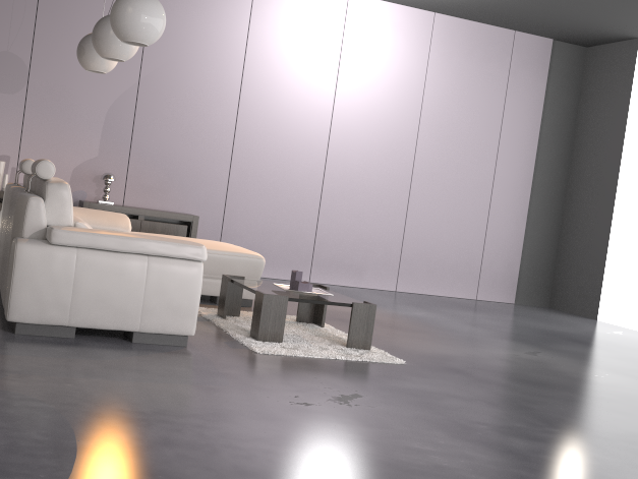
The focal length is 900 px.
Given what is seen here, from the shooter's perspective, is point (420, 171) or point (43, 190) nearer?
point (43, 190)

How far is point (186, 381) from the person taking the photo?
12.4ft

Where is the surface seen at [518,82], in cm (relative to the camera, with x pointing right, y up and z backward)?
(220, 173, -1001)

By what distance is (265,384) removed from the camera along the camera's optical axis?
3.95 metres

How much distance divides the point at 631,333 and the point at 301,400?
19.2 ft

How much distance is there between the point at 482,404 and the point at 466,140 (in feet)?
19.6

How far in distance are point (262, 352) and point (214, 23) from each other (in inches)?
192

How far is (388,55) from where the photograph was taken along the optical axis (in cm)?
943

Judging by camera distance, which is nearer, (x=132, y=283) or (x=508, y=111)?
(x=132, y=283)

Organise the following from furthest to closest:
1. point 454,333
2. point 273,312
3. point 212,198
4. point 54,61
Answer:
1. point 212,198
2. point 54,61
3. point 454,333
4. point 273,312

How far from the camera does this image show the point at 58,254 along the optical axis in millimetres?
4320

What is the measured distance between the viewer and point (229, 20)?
8803mm

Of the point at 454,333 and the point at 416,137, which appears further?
the point at 416,137

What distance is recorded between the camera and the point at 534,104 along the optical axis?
33.2 feet

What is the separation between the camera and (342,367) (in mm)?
4651

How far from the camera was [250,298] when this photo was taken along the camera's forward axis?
260 inches

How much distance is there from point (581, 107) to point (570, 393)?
20.1 feet

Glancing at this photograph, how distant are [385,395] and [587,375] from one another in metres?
1.99

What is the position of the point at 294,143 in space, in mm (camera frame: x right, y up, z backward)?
(-249, 971, -9148)

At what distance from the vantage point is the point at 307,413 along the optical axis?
3.53m

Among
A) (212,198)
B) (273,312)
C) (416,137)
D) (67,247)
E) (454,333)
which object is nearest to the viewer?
(67,247)

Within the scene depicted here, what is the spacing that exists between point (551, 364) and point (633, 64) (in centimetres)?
493

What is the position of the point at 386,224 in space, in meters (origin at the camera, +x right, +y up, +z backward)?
(0.71, 0.16, -9.59)
